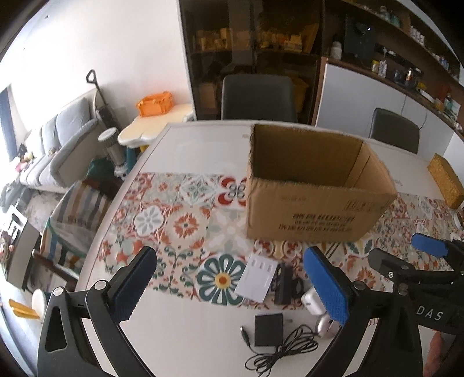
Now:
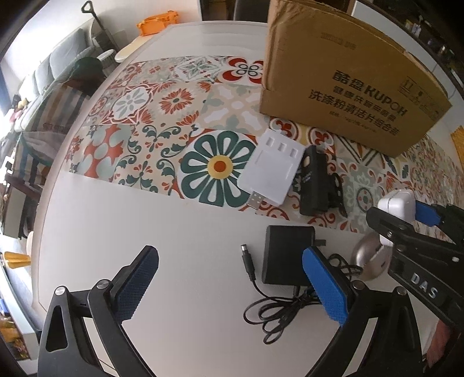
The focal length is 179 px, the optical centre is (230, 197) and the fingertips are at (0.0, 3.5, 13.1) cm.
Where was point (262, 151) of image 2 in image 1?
[249, 270]
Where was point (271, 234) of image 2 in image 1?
[257, 321]
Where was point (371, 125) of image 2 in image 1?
[328, 232]
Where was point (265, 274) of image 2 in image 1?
[254, 342]
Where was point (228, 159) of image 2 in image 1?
[228, 275]
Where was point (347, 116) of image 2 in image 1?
[308, 232]
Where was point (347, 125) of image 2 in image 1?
[310, 235]
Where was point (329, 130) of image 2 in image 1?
[298, 239]
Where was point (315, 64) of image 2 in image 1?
[279, 213]
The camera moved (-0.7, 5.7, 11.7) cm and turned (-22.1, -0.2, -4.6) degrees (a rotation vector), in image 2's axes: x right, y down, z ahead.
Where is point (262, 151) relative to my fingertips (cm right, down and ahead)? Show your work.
In image 1: (249, 270)
Lens distortion: too large to triangulate
Depth by eye ≈ 17.6 cm
Right of the camera ≈ 3.3 cm
Down from the camera ≈ -4.6 cm
Offset = (right, down, depth) − fingertips = (3.3, -4.6, 17.6) − (0.0, 3.5, 13.1) = (3.3, -8.1, 4.5) cm
Between the fingers? no
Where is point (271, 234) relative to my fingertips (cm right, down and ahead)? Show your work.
In image 1: (257, 321)
Lens distortion: large, but it mostly cancels out here
With the camera's turn undone = (257, 321) rotated by (22.1, 0.2, 4.6) degrees = (247, 239)
Shift in x = 247 − 271 = -24 px
Pixels from centre = 247 − 230 = 17 px
Depth = (focal length × move right − pixels from centre × move ahead) / shift = (179 × (-0.7) − 17 × 11.7) / (-24) = (-125.3 − 198.9) / (-24) = -324.2 / (-24) = 13.5 cm
Right of the camera ≈ 3.3 cm
Down from the camera ≈ 2.9 cm
Offset = (right, down, depth) − fingertips = (3.3, 2.9, 13.5) − (0.0, 3.5, 13.1) = (3.3, -0.6, 0.4) cm
Between the fingers? maybe
